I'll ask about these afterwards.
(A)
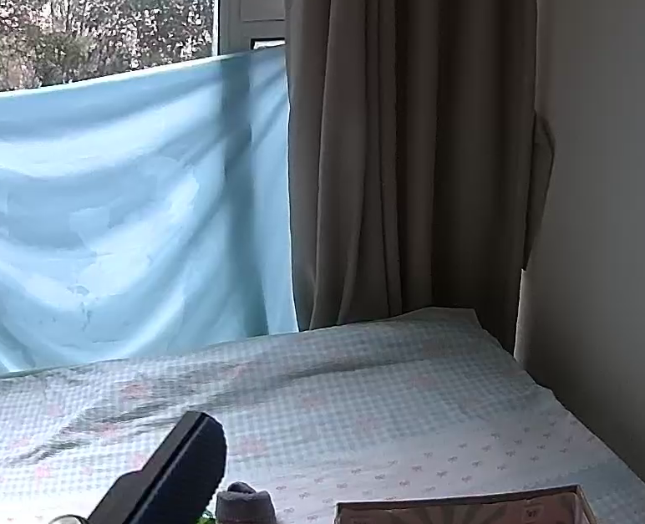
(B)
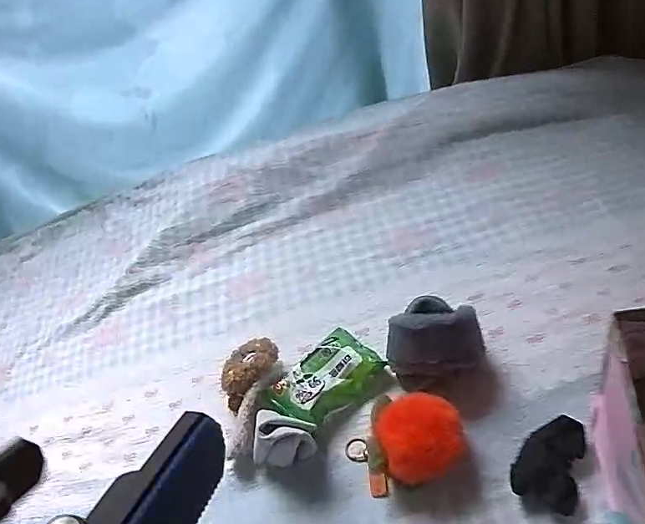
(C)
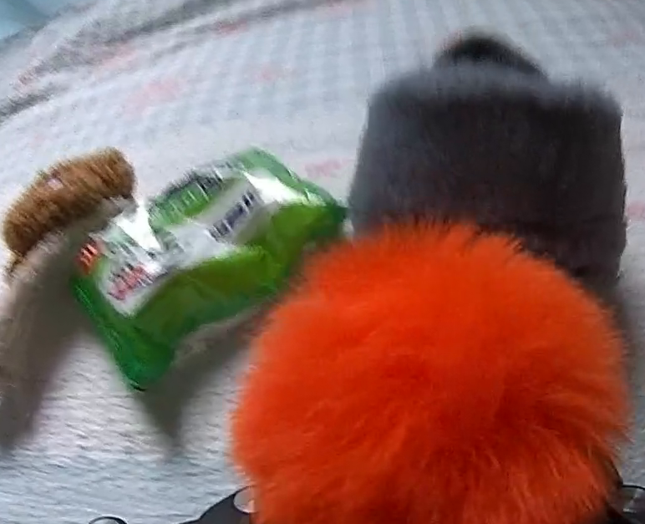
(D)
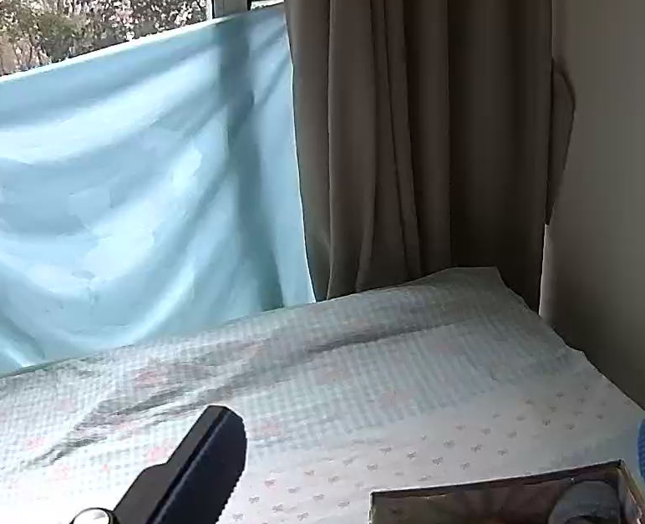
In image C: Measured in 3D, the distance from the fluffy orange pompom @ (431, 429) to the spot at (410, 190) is 8.4 cm.
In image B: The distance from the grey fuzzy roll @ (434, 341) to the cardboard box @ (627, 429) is 17.0 cm.
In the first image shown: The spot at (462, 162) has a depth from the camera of 107.8 cm.
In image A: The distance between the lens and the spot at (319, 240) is 106.6 cm.
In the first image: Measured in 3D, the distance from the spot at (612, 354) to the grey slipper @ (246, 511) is 71.2 cm.
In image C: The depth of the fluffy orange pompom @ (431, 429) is 5.7 cm.
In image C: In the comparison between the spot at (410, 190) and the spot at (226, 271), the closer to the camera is the spot at (410, 190).
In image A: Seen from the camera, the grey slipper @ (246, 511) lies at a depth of 61.8 cm.
